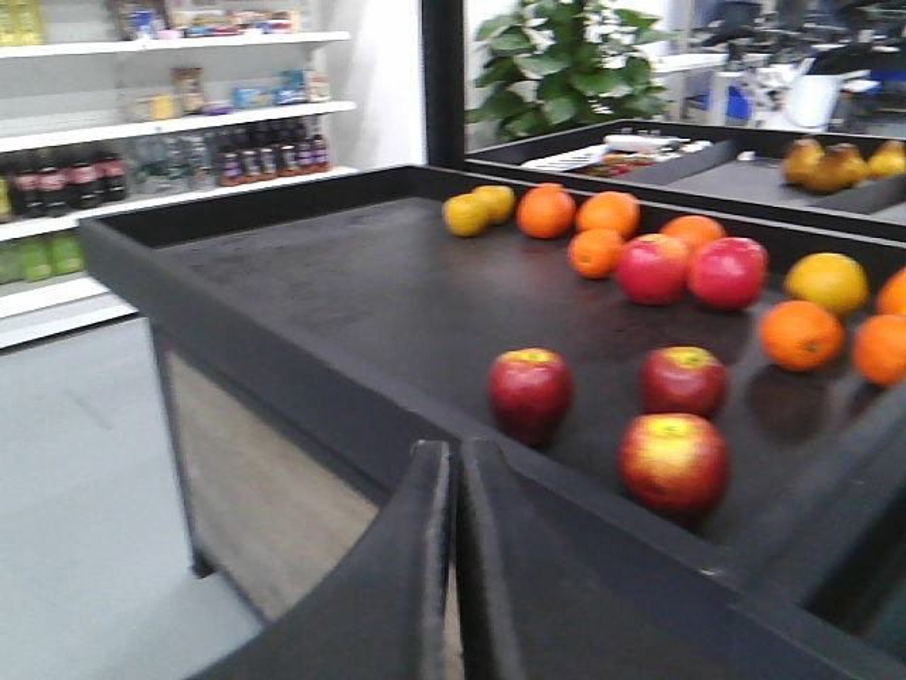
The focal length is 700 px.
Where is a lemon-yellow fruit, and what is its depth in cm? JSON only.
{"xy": [501, 197], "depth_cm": 130.8}
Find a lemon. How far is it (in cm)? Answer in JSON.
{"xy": [828, 279], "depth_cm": 81.8}
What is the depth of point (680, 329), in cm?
85.5
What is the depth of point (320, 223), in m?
1.387
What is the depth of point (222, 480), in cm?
115.9
